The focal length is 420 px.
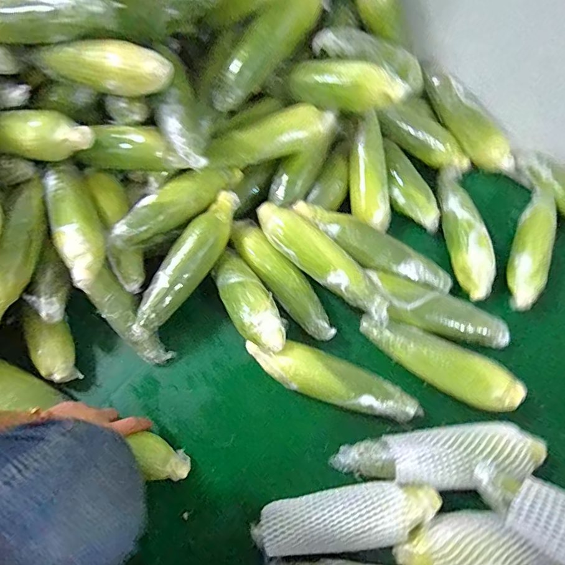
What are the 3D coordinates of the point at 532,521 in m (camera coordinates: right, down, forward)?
(0.284, 0.272, 0.473)

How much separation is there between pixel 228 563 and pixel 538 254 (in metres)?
0.638

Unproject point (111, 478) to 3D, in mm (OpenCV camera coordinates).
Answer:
(-114, 130, 276)

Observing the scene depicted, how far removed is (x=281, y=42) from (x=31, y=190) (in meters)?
0.431

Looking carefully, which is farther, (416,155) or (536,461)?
(416,155)

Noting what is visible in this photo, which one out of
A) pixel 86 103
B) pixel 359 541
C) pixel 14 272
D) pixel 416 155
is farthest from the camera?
pixel 416 155

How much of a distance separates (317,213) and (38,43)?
456mm

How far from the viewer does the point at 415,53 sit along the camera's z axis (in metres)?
0.708

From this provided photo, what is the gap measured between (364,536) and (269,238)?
1.363ft

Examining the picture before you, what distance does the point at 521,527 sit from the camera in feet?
1.556

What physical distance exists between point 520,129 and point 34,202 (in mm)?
807

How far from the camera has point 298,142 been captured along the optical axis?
2.121 feet

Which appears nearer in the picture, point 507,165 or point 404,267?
point 404,267

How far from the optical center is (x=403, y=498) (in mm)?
520

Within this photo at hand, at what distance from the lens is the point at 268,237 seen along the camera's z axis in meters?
0.632

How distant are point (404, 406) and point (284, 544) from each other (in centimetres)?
23.6

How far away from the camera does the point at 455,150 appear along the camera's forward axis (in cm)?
73.1

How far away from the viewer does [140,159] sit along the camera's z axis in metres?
0.630

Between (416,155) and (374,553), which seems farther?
(416,155)

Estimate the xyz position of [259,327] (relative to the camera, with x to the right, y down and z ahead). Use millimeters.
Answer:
(-32, 62, 574)

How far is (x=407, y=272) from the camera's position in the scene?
64.5cm

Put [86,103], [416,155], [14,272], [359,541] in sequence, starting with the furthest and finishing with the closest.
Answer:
[416,155], [86,103], [14,272], [359,541]

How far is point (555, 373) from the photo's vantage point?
0.673 meters
